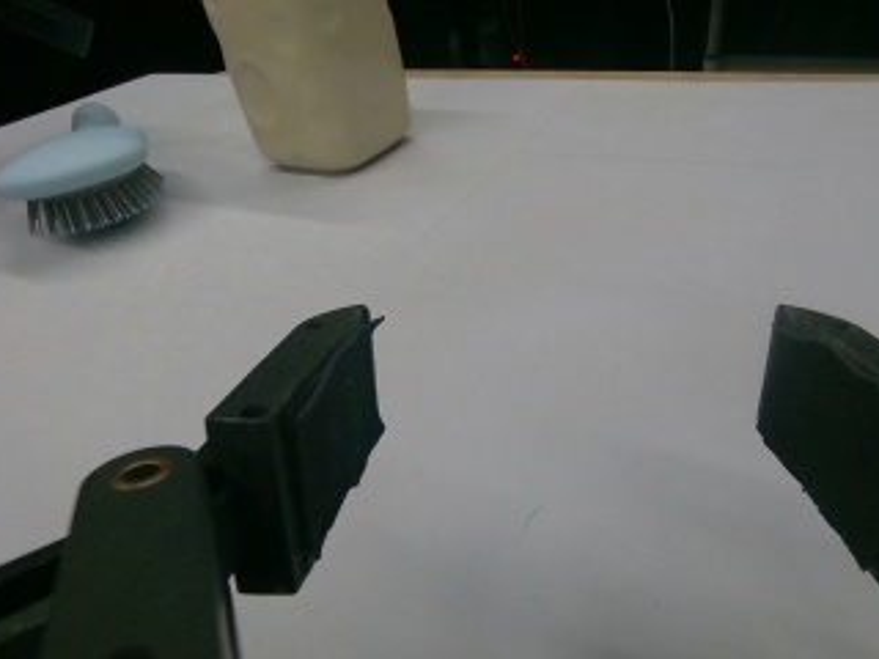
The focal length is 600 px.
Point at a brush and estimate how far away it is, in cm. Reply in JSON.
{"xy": [83, 177], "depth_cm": 28.7}
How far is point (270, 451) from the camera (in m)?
0.066
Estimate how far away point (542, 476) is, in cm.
16.5
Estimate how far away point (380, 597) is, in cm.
14.2
